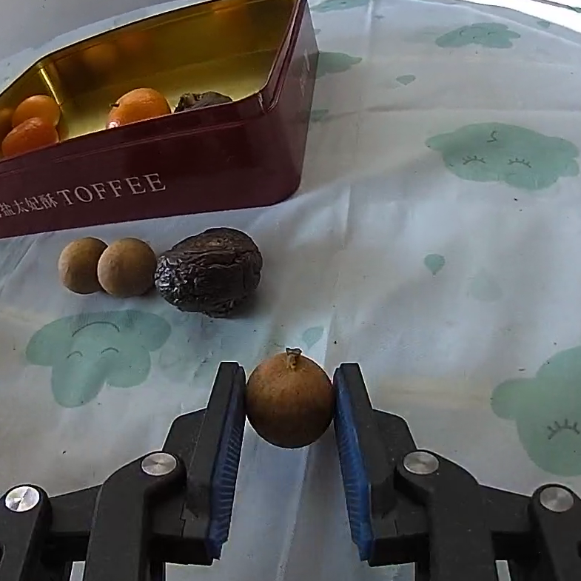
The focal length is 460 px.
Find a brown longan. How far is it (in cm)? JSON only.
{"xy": [290, 400], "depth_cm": 10.6}
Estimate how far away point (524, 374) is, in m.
0.121
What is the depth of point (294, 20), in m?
0.218
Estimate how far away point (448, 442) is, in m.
0.114
